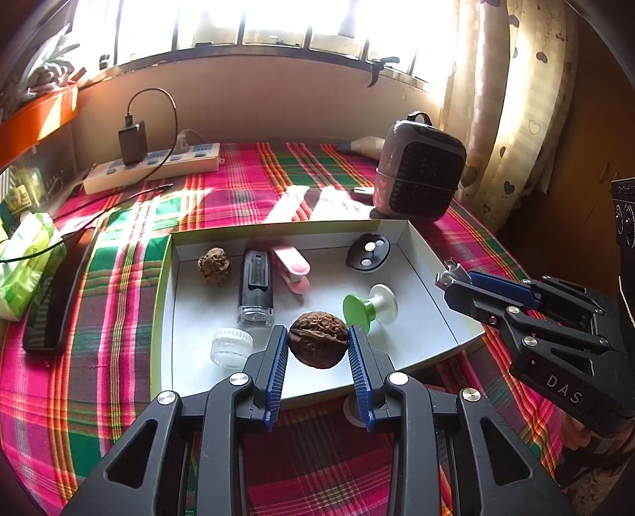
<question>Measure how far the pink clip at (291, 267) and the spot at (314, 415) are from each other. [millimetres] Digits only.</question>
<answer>111</answer>
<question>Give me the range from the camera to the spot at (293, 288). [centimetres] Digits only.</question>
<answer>19.8</answer>
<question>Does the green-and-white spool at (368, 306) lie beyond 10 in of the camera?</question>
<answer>no</answer>
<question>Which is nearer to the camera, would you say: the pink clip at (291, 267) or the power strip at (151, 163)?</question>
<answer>pink clip</answer>
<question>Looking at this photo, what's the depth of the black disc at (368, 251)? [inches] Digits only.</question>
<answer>9.1</answer>
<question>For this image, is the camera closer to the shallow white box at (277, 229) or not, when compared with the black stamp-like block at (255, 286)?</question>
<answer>no</answer>
